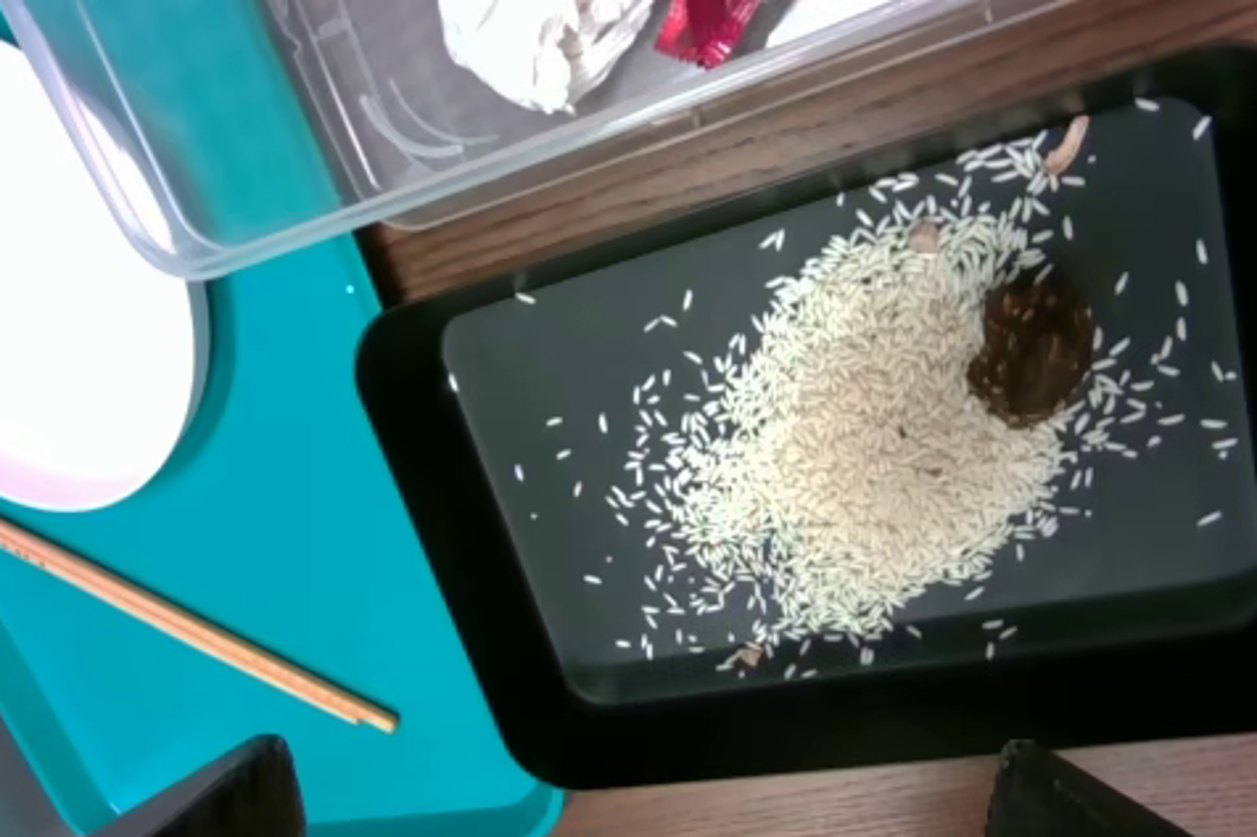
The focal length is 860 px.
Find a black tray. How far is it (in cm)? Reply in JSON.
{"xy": [1202, 637], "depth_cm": 27.7}
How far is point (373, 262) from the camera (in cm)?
31.1
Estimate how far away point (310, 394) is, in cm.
33.8
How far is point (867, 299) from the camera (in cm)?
26.8
